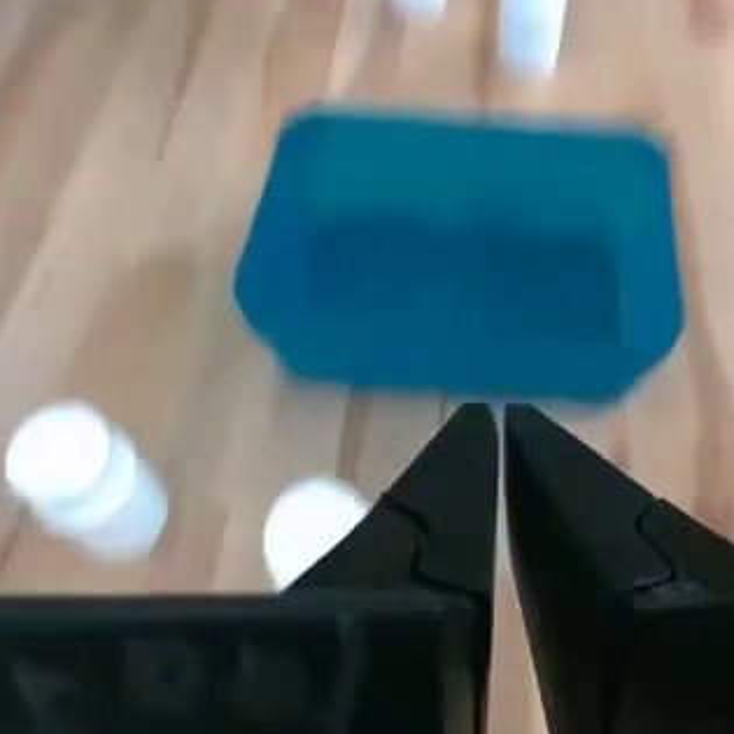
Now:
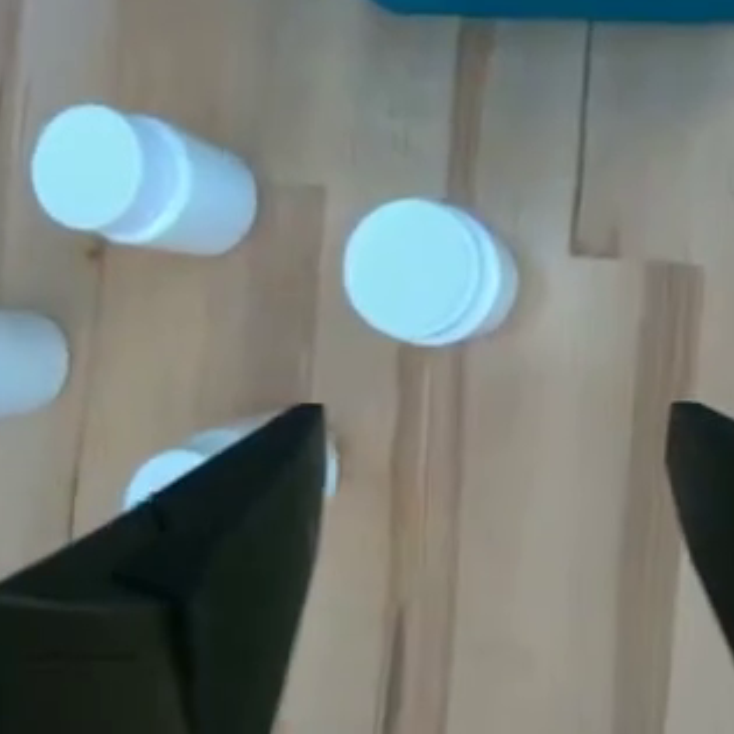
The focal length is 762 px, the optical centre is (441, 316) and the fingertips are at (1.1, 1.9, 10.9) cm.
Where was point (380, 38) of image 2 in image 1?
[285, 396]
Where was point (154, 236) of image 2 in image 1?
[95, 519]
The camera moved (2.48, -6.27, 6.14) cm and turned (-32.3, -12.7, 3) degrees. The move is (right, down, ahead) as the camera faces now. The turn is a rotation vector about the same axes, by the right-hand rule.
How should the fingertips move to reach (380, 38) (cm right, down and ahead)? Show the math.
Same point in image 1: (285, 396)
Lens distortion: small
With the camera's turn undone = (285, 396) rotated by (32.3, 12.7, -3) degrees = (446, -55)
Disparity in y = -55 - 38 = -93 px
Pixels from centre = -55 - 316 = -371 px
Depth = (focal length * move down - pixels from centre * move ahead) / disparity = (762 * (-6.27) - (-371) * 6.14) / (-93) = (-4777.74 - (-2277.94)) / (-93) = -2499.8 / (-93) = 26.9 cm
Right of the camera = (x - centre x) * depth / focal length = (380 - 441) * 26.9 / 762 = -2.2 cm
Down from the camera = (y - centre y) * depth / focal length = (38 - 316) * 26.9 / 762 = -9.8 cm
From the fingertips = (right, down, depth) - fingertips = (-2.2, -9.8, 26.9) - (1.1, 1.9, 10.9) = (-3.3, -11.7, 16.0) cm
Would closing now pinch that exact spot? no
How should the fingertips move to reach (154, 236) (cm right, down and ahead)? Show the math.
Same point in image 1: (95, 519)
Lens distortion: small
With the camera's turn undone = (95, 519) rotated by (32.3, 12.7, -3) degrees = (284, 90)
Disparity in y = 90 - 236 = -146 px
Pixels from centre = 90 - 316 = -226 px
Depth = (focal length * move down - pixels from centre * move ahead) / disparity = (762 * (-6.27) - (-226) * 6.14) / (-146) = (-4777.74 - (-1387.64)) / (-146) = -3390.1 / (-146) = 23.2 cm
Right of the camera = (x - centre x) * depth / focal length = (154 - 441) * 23.2 / 762 = -8.7 cm
Down from the camera = (y - centre y) * depth / focal length = (236 - 316) * 23.2 / 762 = -2.4 cm
From the fingertips = (right, down, depth) - fingertips = (-8.7, -2.4, 23.2) - (1.1, 1.9, 10.9) = (-9.8, -4.3, 12.3) cm
Would closing now pinch that exact spot? no
